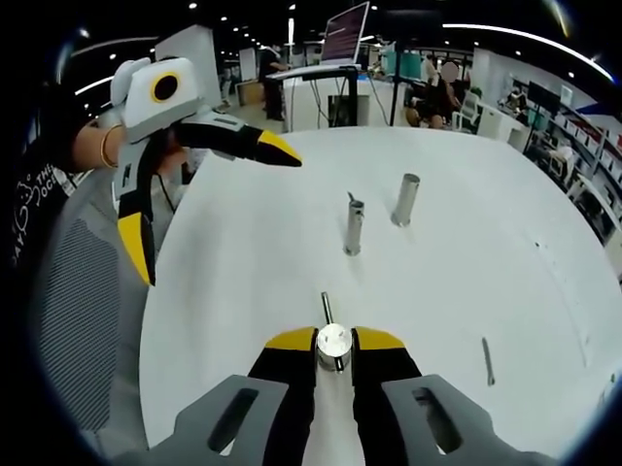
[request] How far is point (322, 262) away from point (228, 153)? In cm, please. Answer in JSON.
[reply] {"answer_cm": 14.6}
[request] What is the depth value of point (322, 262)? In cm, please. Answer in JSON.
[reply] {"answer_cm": 21.2}
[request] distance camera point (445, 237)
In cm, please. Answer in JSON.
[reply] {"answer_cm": 22.9}
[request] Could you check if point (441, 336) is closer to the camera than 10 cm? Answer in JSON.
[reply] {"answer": false}
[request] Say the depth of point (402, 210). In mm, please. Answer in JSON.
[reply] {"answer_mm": 228}
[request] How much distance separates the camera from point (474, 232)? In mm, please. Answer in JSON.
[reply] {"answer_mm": 232}
